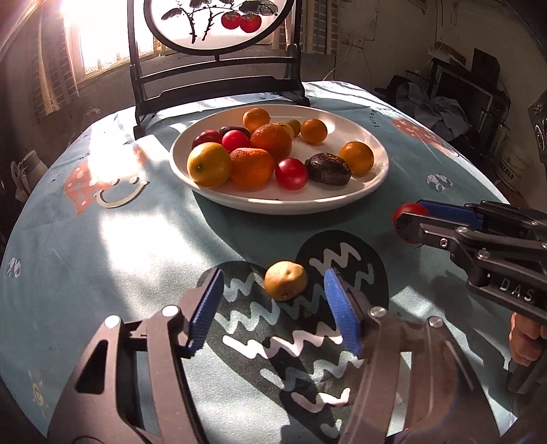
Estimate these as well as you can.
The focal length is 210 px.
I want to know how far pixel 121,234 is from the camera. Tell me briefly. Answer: In camera coordinates, pixel 121,234 has a depth of 16.7 centimeters.
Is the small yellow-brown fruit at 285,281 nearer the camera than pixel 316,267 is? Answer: yep
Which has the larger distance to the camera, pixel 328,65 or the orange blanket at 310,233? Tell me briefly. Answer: No orange blanket in view, so I can't say.
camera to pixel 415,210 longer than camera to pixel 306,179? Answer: nope
